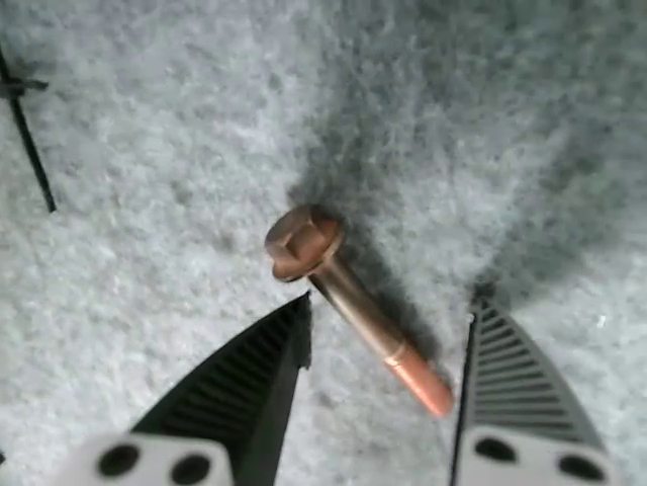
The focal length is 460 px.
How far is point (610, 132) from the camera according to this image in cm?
8.3

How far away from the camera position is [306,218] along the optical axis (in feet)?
0.337

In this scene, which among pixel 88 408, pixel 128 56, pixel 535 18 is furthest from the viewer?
pixel 88 408

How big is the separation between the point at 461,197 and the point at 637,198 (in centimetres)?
3.2

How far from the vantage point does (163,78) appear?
10.1cm

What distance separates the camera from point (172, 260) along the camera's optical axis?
0.420 feet

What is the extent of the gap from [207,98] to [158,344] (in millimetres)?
85

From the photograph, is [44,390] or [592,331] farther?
[44,390]

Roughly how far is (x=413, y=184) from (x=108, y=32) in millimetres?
73

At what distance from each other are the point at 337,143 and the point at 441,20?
30mm

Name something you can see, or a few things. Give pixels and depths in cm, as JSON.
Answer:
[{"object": "bolt", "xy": [363, 317], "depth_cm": 11.1}]

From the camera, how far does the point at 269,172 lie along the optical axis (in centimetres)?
10.6

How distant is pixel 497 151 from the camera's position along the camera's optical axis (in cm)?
9.0

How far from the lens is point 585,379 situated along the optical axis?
4.39 inches

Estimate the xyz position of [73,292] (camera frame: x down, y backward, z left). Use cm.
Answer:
(1.5, -14.6, 7.9)

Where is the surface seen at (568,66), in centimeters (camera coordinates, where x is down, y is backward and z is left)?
(-3.1, -8.0, -4.3)

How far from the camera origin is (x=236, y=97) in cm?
9.8

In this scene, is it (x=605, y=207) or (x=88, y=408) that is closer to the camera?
(x=605, y=207)
